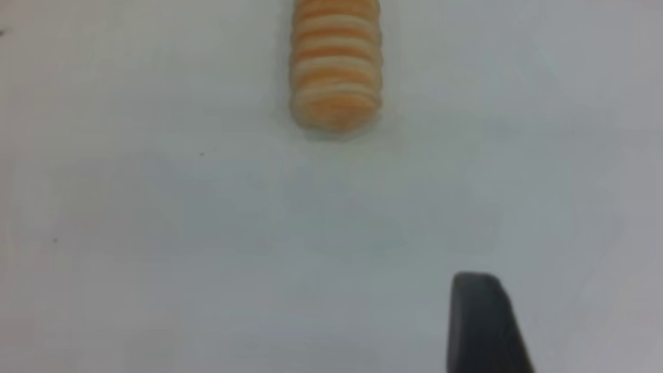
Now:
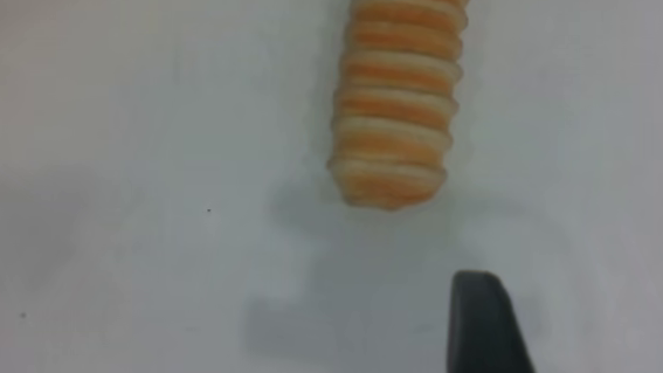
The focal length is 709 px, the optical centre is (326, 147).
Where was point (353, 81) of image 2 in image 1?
[301, 43]
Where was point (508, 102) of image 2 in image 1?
[425, 67]
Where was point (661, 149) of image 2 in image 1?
[551, 88]
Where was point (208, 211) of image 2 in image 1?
[199, 155]
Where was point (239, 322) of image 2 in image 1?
[229, 233]
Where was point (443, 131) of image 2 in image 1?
[372, 65]
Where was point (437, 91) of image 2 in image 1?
[363, 39]
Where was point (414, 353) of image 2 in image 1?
[380, 247]
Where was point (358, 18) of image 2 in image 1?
[299, 6]
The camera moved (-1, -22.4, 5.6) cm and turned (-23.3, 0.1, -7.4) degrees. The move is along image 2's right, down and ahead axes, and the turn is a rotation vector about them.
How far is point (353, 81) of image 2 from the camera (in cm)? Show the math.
Match in image 1: (301, 43)
Lens distortion: small
Corrected for the turn = (301, 43) rotated by (23.3, -0.1, 7.4) degrees = (332, -292)
Disparity in y = -292 - 81 = -373 px
Pixels from centre = -292 - 147 = -439 px
Depth = (focal length * move down - pixels from centre * move ahead) / disparity = (709 * (-22.4) - (-439) * 5.6) / (-373) = (-15881.6 - (-2458.4)) / (-373) = -13423.2 / (-373) = 36.0 cm
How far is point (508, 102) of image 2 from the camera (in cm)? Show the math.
Match in image 1: (425, 67)
Lens distortion: small
Corrected for the turn = (425, 67) rotated by (23.3, -0.1, 7.4) degrees = (469, -241)
Disparity in y = -241 - 102 = -343 px
Pixels from centre = -241 - 147 = -388 px
Depth = (focal length * move down - pixels from centre * move ahead) / disparity = (709 * (-22.4) - (-388) * 5.6) / (-343) = (-15881.6 - (-2172.8)) / (-343) = -13708.8 / (-343) = 40.0 cm
